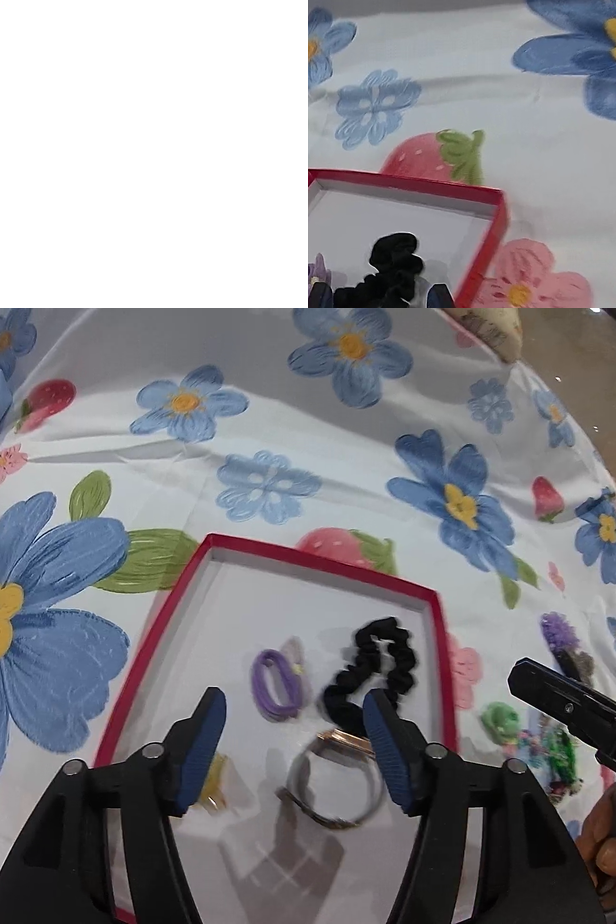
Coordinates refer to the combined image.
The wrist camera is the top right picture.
Is the red box at [493, 227] in front of point [311, 263], as seen from the camera? yes
Checking: how far is the red box at [493, 227] from point [340, 42]? 33.7 cm
At what distance from the camera does point [557, 106] appear? 27.7 cm
i need the depth for point [510, 154] 25.4 cm
